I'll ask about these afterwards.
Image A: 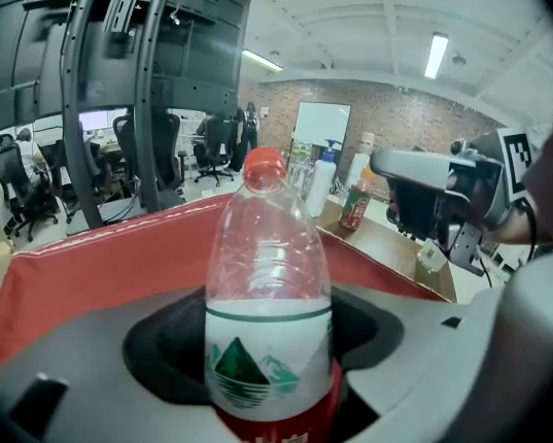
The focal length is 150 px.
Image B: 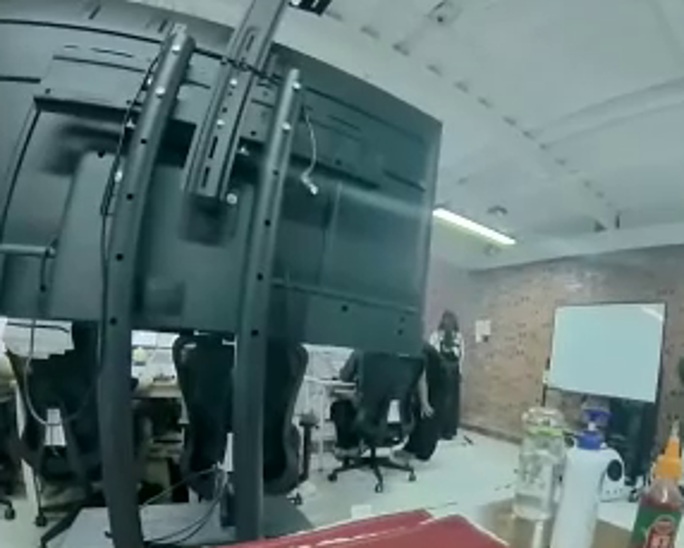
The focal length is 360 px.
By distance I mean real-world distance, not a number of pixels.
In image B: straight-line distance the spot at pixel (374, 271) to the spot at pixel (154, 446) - 2.3 metres
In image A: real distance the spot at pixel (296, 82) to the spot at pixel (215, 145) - 3.3 metres
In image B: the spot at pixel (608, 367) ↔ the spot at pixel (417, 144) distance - 3.1 metres
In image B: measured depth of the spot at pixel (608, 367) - 2.8 metres
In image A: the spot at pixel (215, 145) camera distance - 2.1 metres
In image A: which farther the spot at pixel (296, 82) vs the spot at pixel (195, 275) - The spot at pixel (296, 82)
